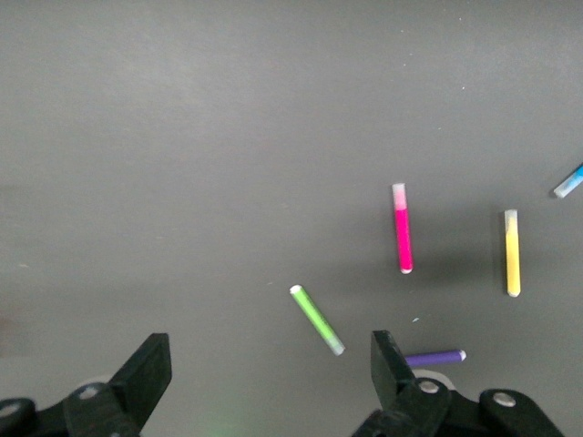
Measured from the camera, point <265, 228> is 20.2 in away.
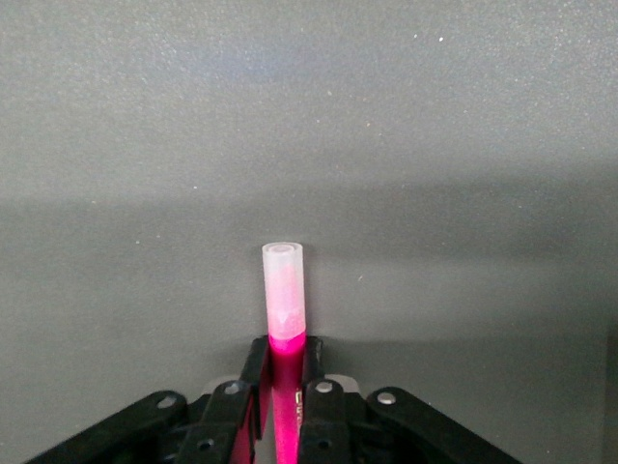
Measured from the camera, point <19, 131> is 5.6 in away.
